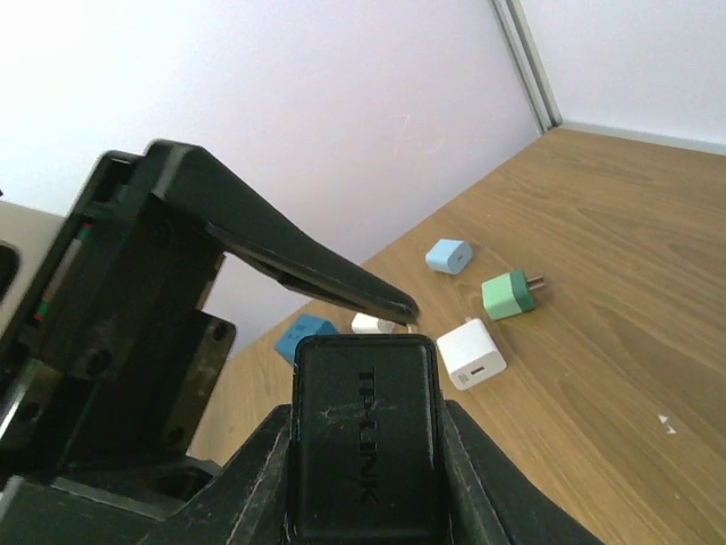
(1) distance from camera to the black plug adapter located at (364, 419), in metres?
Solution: 0.075 metres
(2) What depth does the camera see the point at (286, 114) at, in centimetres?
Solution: 64.4 centimetres
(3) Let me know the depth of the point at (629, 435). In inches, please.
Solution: 12.0 inches
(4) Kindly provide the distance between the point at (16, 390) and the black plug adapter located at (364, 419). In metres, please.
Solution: 0.099 metres
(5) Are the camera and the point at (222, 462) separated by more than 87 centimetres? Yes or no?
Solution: no
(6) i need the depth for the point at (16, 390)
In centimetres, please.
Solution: 11.5 centimetres
